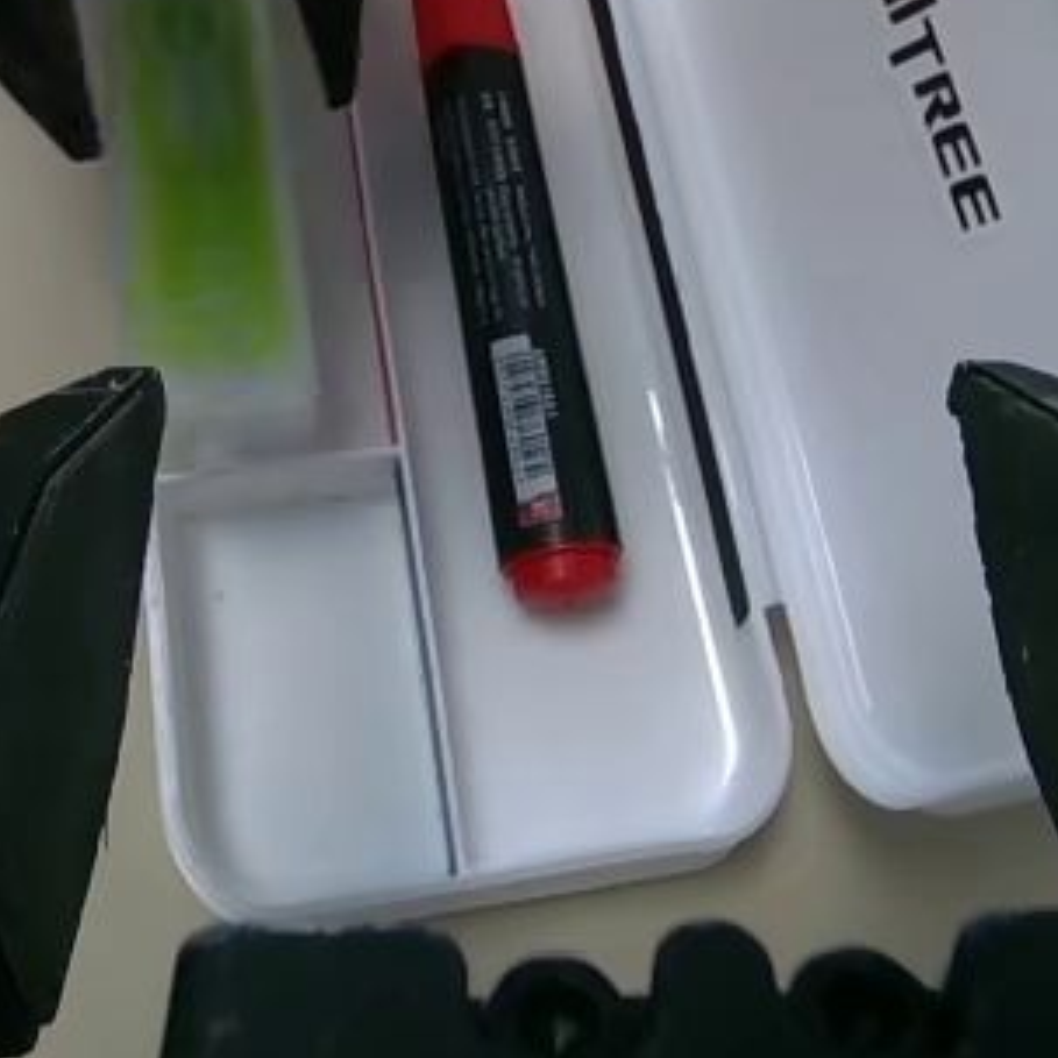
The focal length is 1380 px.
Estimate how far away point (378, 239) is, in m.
0.228
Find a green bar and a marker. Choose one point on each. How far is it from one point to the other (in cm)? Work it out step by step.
Green bar: at (204, 165), depth ≈ 20.0 cm
Marker: at (518, 288), depth ≈ 21.3 cm
Gap across the image ≈ 4.9 cm
Depth gap = 21.3 − 20.0 = 1.3 cm
Distance = √(gap across the image² + depth gap²) = √(4.9² + 1.3²) = 5.1 cm
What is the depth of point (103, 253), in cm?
22.5
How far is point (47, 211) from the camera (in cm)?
22.7
